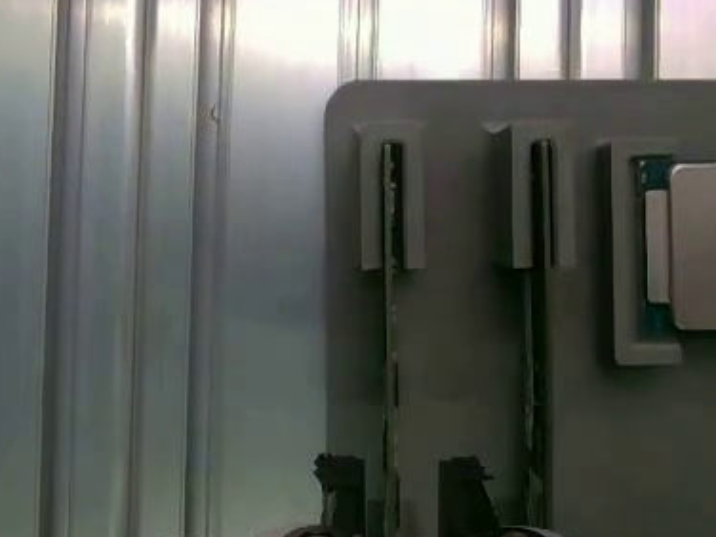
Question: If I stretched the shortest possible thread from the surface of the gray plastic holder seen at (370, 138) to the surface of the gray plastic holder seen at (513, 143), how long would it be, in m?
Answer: 0.019 m

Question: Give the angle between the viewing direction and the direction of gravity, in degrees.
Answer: 3°

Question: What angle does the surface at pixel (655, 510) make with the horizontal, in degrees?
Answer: 1°

